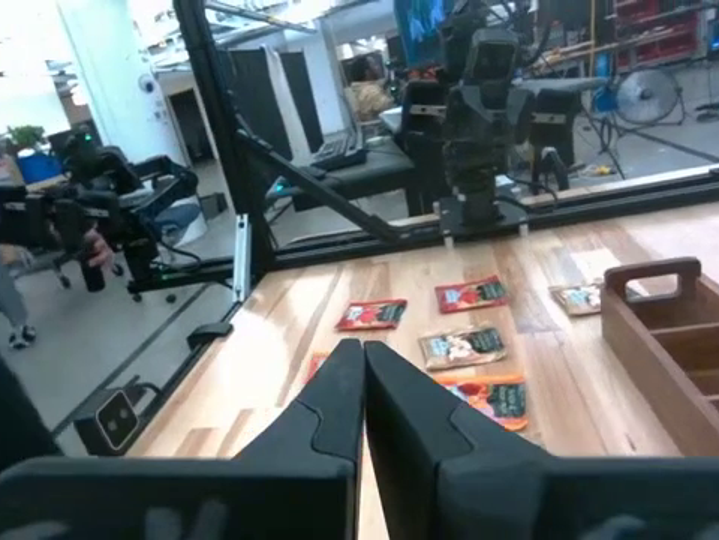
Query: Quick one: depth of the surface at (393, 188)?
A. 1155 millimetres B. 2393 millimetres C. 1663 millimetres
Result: A
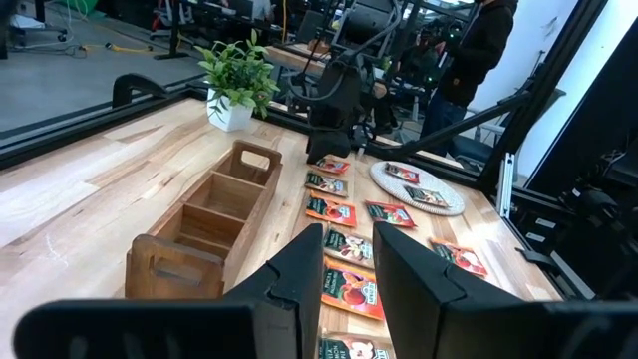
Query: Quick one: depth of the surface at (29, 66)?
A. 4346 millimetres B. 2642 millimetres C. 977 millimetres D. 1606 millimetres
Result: B
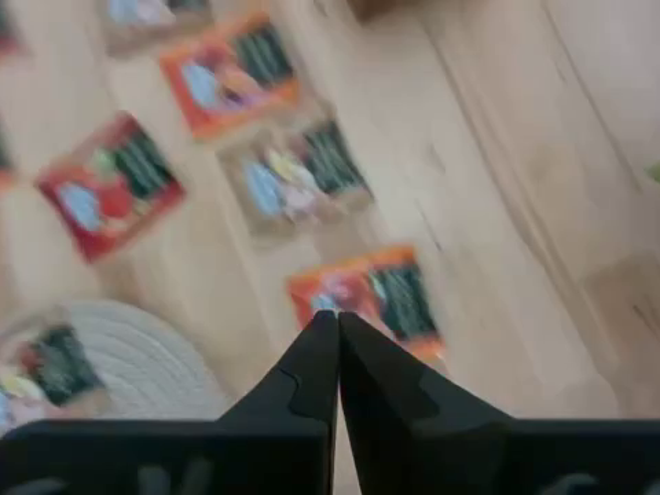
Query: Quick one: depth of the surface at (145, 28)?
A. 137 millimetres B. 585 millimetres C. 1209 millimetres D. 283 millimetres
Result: D
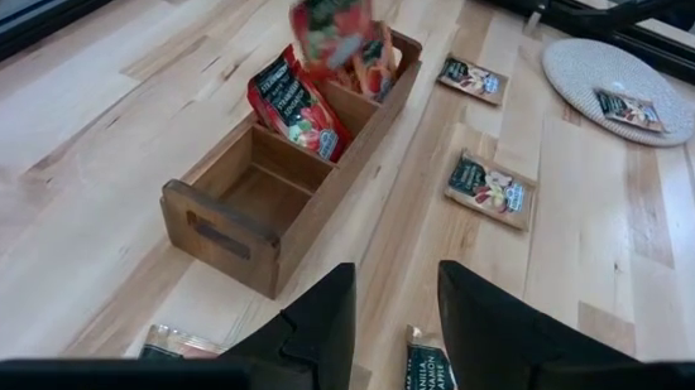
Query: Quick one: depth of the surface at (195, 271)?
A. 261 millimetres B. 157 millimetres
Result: A
